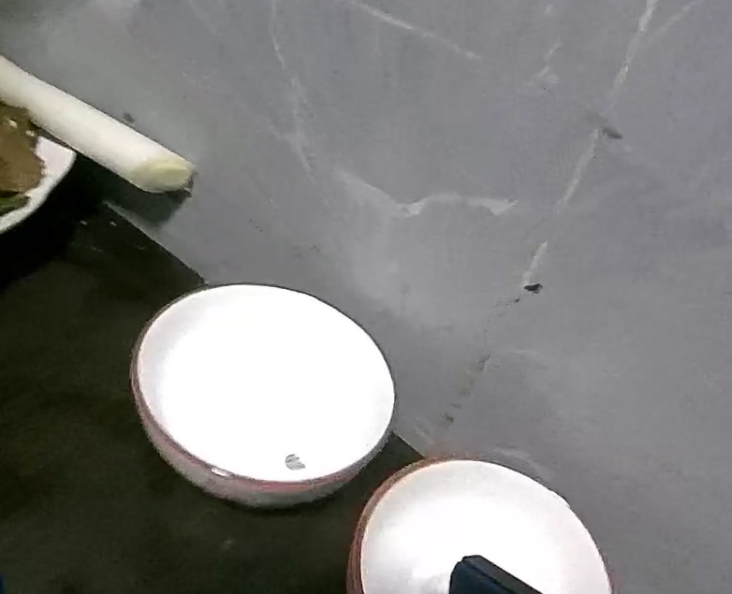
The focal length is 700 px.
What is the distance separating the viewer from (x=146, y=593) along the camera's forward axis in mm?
188

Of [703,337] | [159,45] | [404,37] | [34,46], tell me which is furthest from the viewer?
[34,46]

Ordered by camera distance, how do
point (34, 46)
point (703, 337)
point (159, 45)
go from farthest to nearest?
point (34, 46) > point (159, 45) > point (703, 337)

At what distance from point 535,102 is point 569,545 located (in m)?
0.13

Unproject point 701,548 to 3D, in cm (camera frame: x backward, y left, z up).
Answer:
(-19.9, -11.2, -7.5)

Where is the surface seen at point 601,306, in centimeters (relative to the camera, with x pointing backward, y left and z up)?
(-19.6, -6.8, -0.1)

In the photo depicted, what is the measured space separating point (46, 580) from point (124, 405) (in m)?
0.07

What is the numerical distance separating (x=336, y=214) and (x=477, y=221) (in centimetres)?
5.5

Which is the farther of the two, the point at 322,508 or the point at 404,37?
the point at 322,508

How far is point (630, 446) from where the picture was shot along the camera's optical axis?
0.674 feet

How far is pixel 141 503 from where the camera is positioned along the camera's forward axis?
211 mm

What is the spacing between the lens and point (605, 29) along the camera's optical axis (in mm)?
163

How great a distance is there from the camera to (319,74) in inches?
8.76

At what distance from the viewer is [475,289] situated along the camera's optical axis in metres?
0.22

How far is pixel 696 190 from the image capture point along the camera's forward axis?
0.541 ft

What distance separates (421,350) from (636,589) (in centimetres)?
11.5

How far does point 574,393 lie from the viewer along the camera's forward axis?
8.36 inches

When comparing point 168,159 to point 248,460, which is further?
point 168,159

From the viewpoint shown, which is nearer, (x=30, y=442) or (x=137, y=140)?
(x=30, y=442)

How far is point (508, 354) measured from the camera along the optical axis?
0.731ft

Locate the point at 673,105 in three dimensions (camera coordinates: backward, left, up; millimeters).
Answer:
(-160, -78, 49)

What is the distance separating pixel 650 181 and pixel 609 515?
0.11 metres

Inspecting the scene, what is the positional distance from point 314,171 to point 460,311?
0.07 meters
